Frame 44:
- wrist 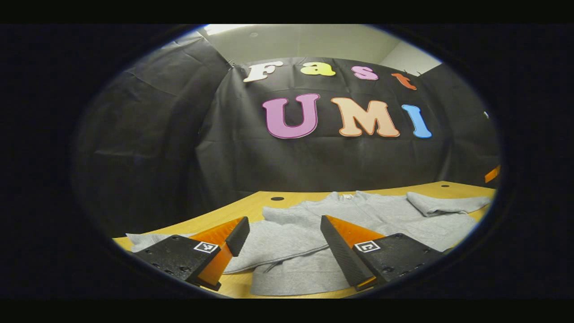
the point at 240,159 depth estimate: 799mm
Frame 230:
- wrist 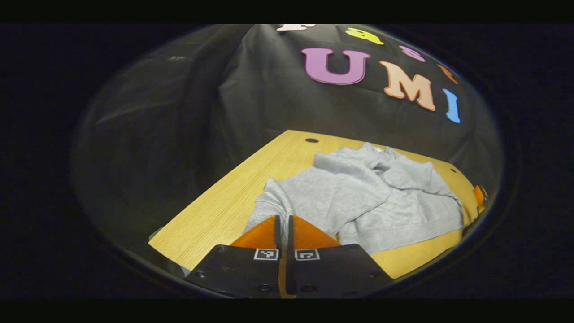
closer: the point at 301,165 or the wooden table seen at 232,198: The wooden table seen at 232,198
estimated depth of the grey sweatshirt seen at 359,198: 252mm
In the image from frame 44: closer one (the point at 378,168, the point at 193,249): The point at 193,249
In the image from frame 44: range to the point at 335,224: 117mm
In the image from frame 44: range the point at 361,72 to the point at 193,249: 1174mm
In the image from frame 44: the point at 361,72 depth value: 696mm
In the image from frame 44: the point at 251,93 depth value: 796mm
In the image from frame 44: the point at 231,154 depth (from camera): 802mm
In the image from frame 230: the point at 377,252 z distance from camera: 142mm
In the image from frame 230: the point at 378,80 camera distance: 484mm
